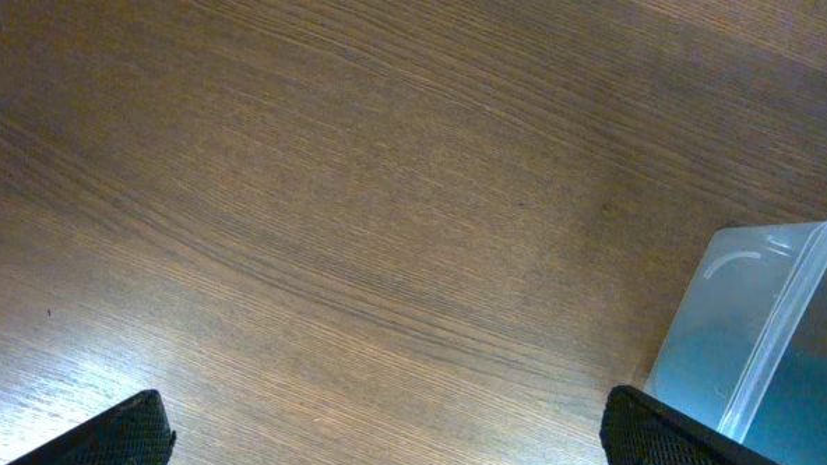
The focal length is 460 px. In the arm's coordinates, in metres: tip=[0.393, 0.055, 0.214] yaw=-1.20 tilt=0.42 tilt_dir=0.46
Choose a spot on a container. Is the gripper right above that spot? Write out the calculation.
Container: pixel (745, 367)
Spot straight below the gripper: (401, 288)
Gap right in the picture: about 0.163 m
Gap up in the picture: about -0.023 m
Picture right, in the arm's axes = (cos(yaw), sin(yaw)) = (cos(-1.20), sin(-1.20)) = (0.362, -0.932)
Picture up, in the arm's axes = (-sin(yaw), cos(yaw)) = (0.932, 0.362)
Move = gap right * picture right + gap up * picture up = 0.163 * (0.362, -0.932) + (-0.023) * (0.932, 0.362) = (0.038, -0.160) m
Goal = tip + move = (0.393, 0.055) + (0.038, -0.160) = (0.431, -0.105) m
Distance to move = sqrt(0.038^2 + (-0.160)^2) = 0.164 m
Lined up (within 0.02 m)? 0.164 >= 0.02, so no
